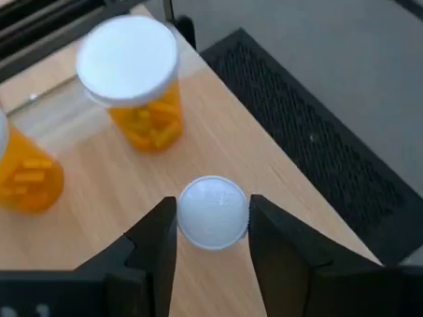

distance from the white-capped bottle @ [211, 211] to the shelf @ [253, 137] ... 0.083 meters
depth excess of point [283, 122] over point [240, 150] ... 0.475 meters
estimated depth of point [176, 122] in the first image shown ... 0.166 meters
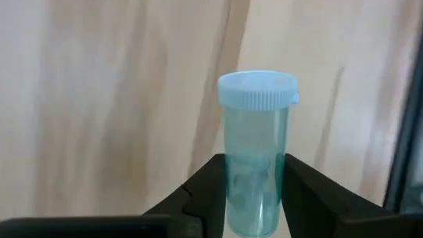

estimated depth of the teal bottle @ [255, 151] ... 0.089 meters
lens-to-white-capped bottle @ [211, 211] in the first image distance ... 0.107 meters
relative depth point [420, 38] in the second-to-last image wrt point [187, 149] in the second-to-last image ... 1.179 meters
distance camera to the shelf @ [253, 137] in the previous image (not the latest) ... 0.180 meters
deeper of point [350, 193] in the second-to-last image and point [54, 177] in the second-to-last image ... point [350, 193] in the second-to-last image
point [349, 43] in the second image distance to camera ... 0.165 meters
